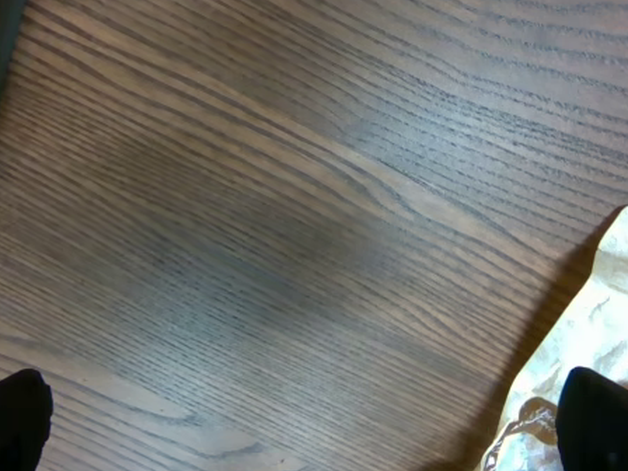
### What's the camera depth reading for pixel (66, 143)? Answer in a sentence.
It's 20.4 cm away.

### More than 9 cm between the camera and pixel (606, 101)? Yes or no?
Yes

### need distance pixel (66, 143) to pixel (404, 82)
Answer in a sentence.
My estimate is 15.6 cm.

### What distance is pixel (352, 288) from the camera at? Answer in a sentence.
Pixel (352, 288) sits about 22.2 cm away.

### Please compute the straight-line distance between pixel (149, 276) and pixel (606, 101). Tell me briefly.
Around 22.3 cm.

### Depth reading at pixel (565, 7)? Tell me briefly.
Close to 19.3 cm.

